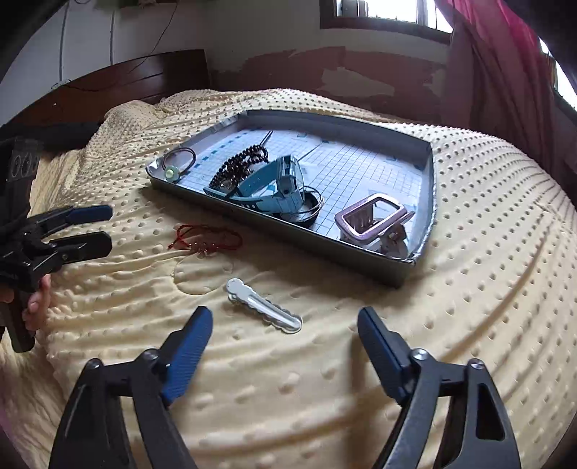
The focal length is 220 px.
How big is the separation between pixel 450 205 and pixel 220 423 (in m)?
0.284

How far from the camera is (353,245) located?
0.456 ft

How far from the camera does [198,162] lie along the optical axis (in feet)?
0.999

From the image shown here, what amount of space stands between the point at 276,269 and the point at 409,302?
0.322 ft

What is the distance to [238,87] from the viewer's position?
1.140m

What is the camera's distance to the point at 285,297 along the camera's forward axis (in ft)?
0.476

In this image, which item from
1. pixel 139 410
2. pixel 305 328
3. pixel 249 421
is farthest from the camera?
pixel 305 328

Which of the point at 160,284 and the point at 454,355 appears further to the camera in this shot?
the point at 160,284

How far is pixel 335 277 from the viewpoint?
0.502 ft

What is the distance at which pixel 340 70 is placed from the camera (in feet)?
2.585

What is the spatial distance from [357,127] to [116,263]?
1.196 ft

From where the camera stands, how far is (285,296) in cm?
14.6

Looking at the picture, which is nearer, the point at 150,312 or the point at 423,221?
the point at 150,312

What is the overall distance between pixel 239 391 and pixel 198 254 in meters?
0.120

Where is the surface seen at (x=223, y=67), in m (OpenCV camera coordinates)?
(-0.419, -1.245, 1.074)

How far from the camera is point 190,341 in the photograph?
84 millimetres

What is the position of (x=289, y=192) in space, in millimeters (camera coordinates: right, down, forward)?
(4, -48, 179)
